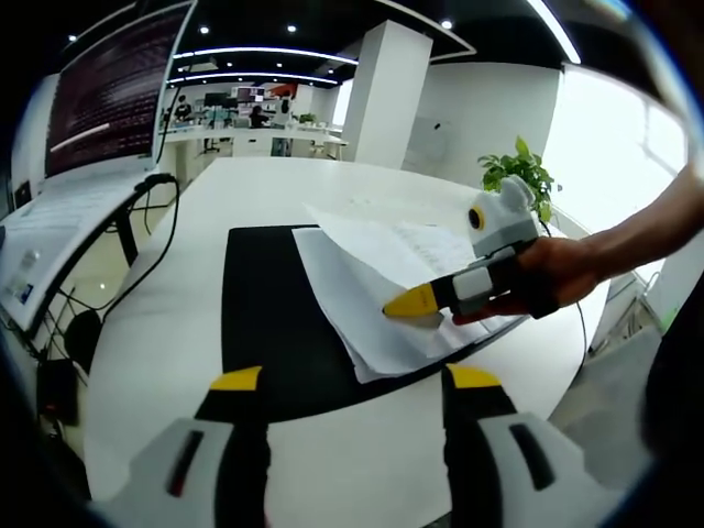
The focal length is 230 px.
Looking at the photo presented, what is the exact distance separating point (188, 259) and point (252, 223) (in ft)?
0.47

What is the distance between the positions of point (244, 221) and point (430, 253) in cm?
34.6

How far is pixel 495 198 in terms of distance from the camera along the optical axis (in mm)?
197

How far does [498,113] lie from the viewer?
201.0 centimetres

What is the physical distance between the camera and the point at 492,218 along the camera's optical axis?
0.638ft

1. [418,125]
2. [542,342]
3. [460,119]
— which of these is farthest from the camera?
[418,125]

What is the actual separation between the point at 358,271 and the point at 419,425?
0.708ft

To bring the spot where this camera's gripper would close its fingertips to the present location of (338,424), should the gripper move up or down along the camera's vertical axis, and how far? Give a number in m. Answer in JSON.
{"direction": "down", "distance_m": 0.070}

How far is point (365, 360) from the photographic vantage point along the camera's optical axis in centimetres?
20.7

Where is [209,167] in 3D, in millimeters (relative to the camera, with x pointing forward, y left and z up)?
(681, 537, 356)

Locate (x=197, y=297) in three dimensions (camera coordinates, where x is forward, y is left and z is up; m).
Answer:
(0.225, 0.185, -0.039)

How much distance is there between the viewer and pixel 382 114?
2460 millimetres

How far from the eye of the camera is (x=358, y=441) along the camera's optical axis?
0.472 ft

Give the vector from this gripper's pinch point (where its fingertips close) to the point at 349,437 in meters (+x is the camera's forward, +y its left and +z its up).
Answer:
(0.030, 0.008, -0.078)

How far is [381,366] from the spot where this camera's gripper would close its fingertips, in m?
0.10

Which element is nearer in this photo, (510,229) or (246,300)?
(510,229)

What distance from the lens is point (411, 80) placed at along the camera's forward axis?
2.24 metres

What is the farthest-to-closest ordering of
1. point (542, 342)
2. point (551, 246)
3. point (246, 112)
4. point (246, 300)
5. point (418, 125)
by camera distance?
point (246, 112), point (418, 125), point (542, 342), point (246, 300), point (551, 246)

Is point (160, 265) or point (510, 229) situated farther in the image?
point (160, 265)

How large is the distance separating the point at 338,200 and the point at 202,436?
557 millimetres

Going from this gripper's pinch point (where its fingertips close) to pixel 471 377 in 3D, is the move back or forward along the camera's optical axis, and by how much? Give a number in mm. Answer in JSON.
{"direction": "back", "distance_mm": 28}

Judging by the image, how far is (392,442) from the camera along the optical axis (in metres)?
0.15

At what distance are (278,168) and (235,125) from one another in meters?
3.65

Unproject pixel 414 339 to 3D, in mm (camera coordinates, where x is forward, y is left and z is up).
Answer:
(238, -65, -82)

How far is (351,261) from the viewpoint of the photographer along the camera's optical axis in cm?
34.2

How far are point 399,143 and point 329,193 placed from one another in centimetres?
273.6

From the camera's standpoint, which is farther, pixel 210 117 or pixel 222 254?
pixel 210 117
